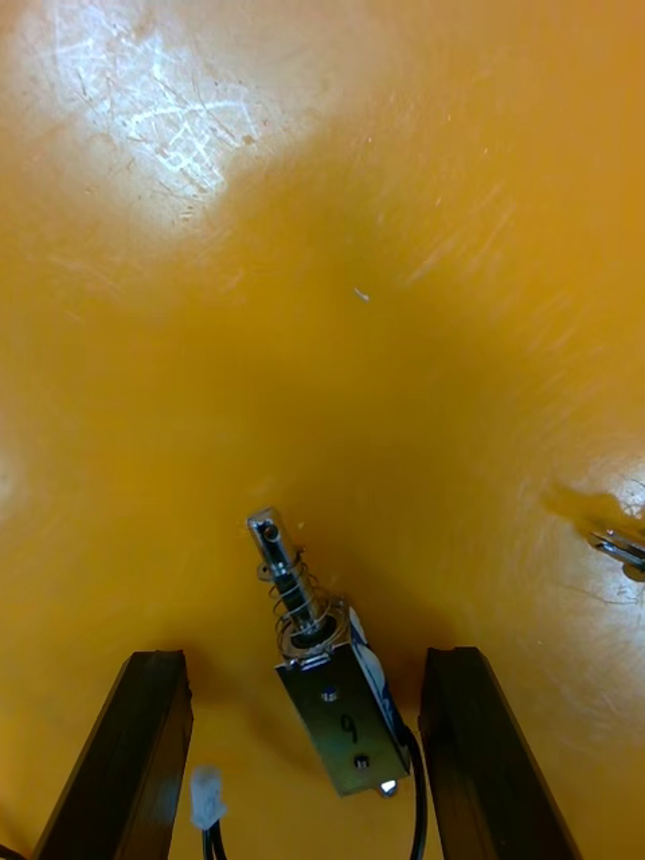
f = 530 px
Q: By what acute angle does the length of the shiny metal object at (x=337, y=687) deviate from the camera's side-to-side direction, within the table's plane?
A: 67 degrees.
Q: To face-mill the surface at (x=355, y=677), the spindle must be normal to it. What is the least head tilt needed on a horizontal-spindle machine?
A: 87 degrees.
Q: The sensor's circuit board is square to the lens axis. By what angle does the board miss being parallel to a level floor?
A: 17 degrees.
